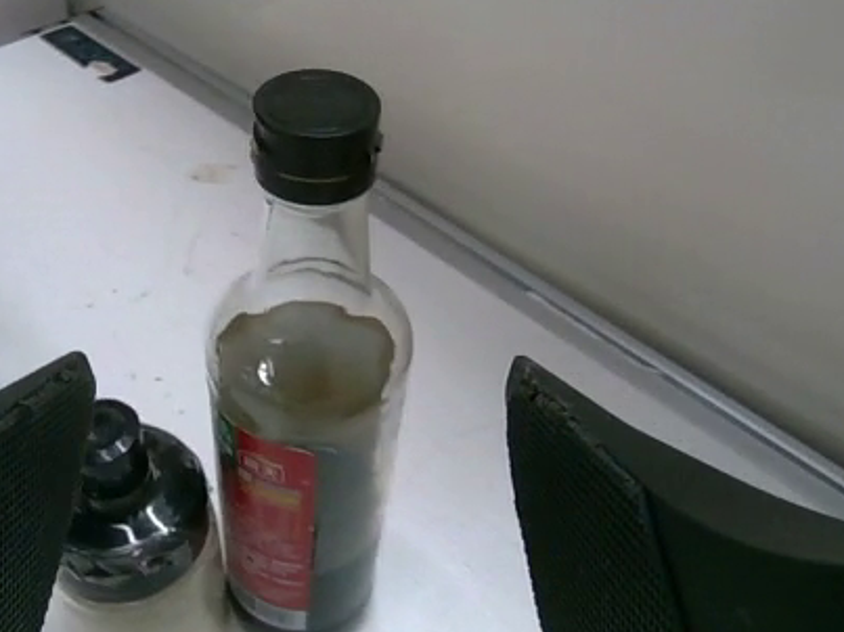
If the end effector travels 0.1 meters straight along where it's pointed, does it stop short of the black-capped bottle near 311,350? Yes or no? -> no
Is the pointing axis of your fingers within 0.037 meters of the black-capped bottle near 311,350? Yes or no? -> no
